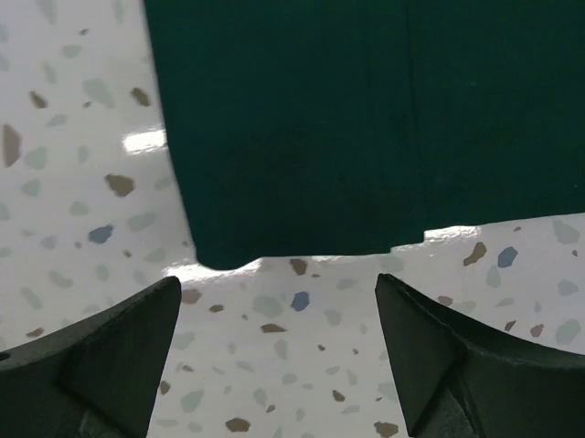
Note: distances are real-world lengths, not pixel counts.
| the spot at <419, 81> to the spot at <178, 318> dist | 22.2 cm |
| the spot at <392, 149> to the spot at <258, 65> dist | 8.6 cm |
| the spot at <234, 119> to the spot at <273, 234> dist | 6.8 cm |
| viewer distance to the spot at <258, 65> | 18.9 cm |
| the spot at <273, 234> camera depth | 20.6 cm |
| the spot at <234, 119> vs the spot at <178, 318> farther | the spot at <178, 318> |
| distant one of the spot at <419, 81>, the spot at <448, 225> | the spot at <448, 225> |
